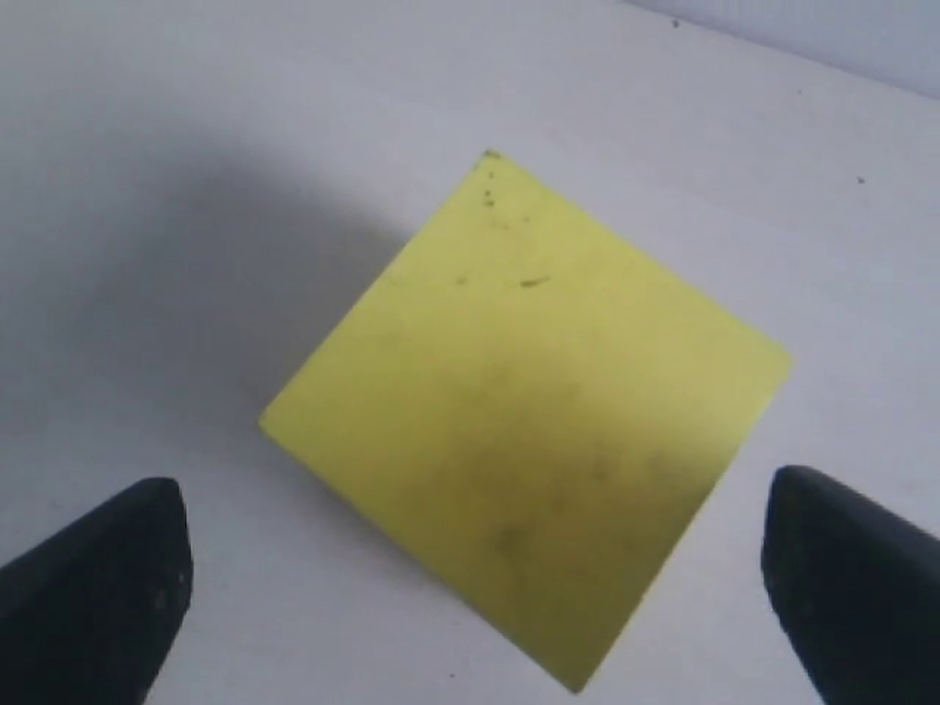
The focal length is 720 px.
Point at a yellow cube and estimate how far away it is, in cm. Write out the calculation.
Pixel: (529, 404)
Endpoints: (382, 272), (687, 528)
Size in the image = √((687 − 382)² + (528 − 272)²) = 398 px
Actual size ≈ 5.8 cm
Depth = focal length × actual size / size in the image = 720 × 5.8 / 398 = 10.5 cm
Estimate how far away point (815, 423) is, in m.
0.169
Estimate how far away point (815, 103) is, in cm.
19.2
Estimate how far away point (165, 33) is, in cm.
19.2
